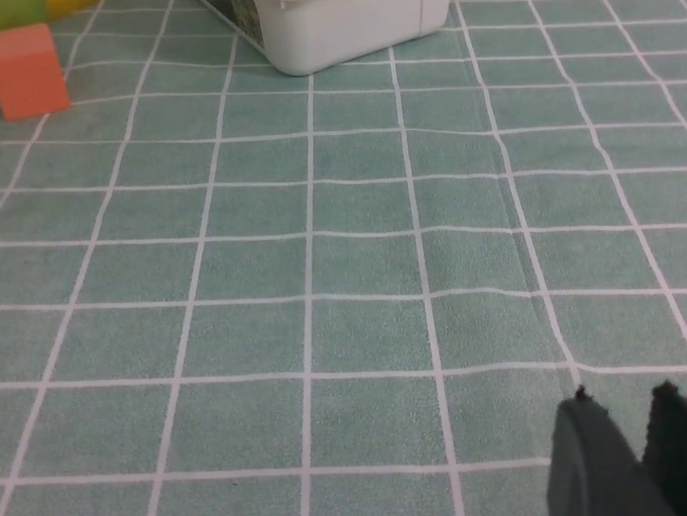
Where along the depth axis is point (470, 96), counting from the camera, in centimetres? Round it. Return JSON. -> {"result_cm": 42}
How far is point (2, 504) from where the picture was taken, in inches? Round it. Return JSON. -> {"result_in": 9}
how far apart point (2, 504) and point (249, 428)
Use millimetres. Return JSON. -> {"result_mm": 82}
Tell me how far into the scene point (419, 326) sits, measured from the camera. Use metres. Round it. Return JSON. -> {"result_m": 0.29}
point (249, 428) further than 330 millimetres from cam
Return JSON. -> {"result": false}
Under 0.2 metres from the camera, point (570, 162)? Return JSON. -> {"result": false}
